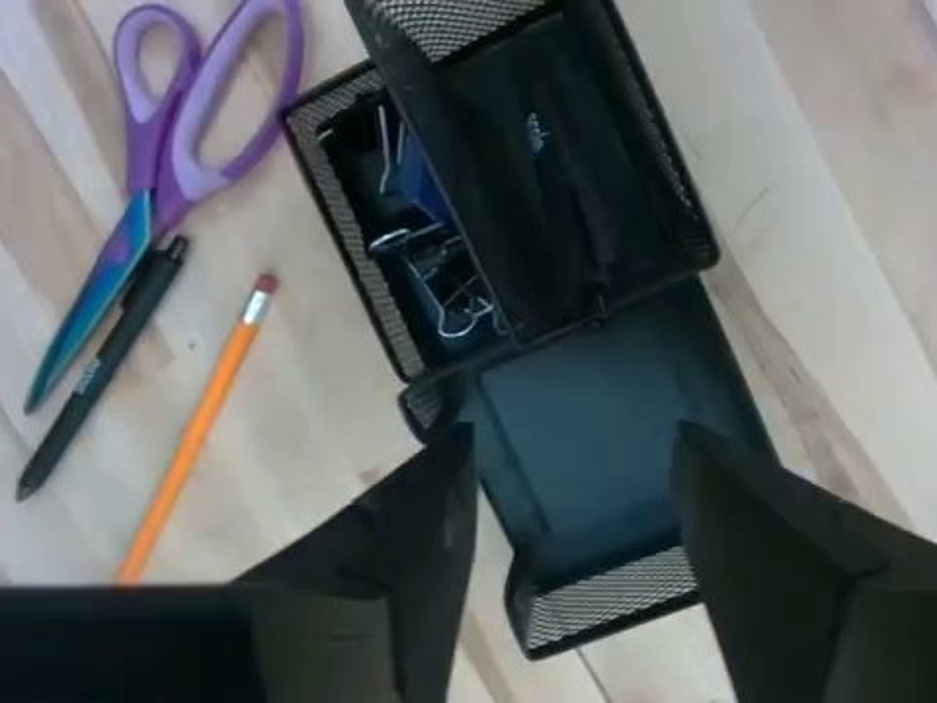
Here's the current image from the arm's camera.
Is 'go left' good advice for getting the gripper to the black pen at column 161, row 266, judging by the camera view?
yes
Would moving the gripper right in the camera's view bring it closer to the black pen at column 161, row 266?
no
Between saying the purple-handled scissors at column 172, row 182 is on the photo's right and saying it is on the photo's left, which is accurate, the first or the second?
the second
